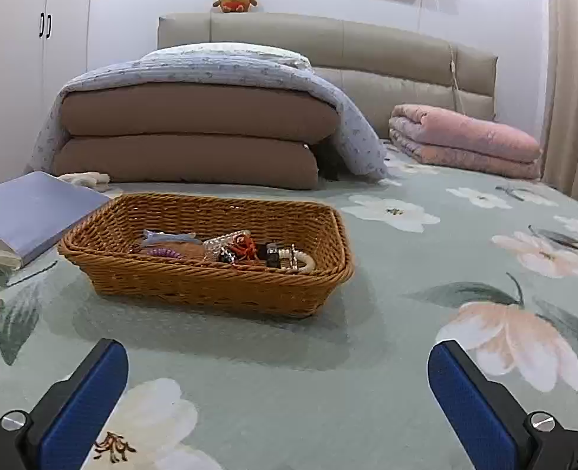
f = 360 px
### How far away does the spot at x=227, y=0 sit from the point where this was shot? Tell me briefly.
Somewhere near 1.676 metres.

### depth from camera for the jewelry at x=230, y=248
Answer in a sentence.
It's about 0.364 metres away.

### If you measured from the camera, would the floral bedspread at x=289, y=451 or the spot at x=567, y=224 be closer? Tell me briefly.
the floral bedspread at x=289, y=451

